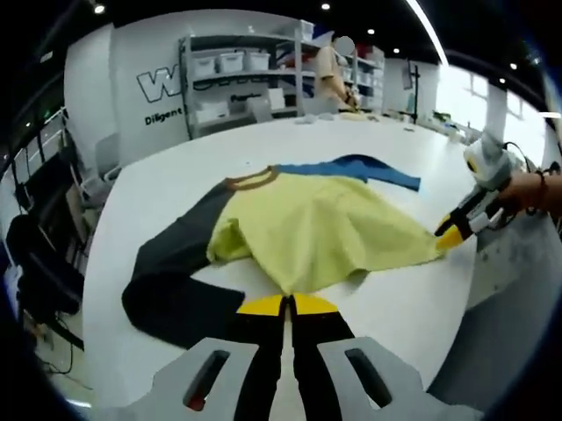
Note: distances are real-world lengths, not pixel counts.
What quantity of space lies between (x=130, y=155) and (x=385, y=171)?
269.2 cm

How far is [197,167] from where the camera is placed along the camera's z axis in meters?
0.54

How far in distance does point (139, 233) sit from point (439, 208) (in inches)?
25.22

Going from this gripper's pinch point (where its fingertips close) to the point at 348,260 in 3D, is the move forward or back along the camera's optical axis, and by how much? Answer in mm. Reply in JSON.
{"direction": "forward", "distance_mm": 93}

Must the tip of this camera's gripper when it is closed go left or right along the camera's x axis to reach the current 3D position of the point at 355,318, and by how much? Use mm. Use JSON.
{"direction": "right", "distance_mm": 78}

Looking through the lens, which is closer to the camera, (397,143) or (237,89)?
(397,143)

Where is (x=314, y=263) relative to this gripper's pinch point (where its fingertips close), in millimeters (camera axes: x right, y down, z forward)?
(38, 13, 90)

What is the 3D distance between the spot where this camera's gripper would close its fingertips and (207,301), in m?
0.12

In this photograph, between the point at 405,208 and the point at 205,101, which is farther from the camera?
the point at 205,101

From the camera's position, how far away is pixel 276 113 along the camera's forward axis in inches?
97.85

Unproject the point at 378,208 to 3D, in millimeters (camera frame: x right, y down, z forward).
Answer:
(165, -4, 303)

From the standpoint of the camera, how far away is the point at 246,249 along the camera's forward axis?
0.25 meters

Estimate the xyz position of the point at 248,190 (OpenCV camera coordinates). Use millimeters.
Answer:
(-75, -41, 382)

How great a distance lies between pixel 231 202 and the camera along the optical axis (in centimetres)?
35.0

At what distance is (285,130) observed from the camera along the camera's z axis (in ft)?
2.87

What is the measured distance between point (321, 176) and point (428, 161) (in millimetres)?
507

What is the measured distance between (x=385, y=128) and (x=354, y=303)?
1211 mm

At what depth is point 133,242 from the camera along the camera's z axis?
0.875 feet

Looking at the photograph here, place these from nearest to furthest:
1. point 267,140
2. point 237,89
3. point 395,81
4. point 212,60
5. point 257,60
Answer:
point 267,140
point 212,60
point 257,60
point 237,89
point 395,81

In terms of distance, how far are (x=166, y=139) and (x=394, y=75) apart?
5.49 m

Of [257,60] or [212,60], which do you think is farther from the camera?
[257,60]

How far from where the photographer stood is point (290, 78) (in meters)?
2.68

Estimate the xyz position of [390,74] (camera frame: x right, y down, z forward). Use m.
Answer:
(2.877, -3.735, 3.460)

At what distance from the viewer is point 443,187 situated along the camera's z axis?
1.280 feet

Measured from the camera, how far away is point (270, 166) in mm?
471

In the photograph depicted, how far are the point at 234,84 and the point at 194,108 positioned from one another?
103.3cm

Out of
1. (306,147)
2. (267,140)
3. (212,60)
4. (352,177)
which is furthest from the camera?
(212,60)
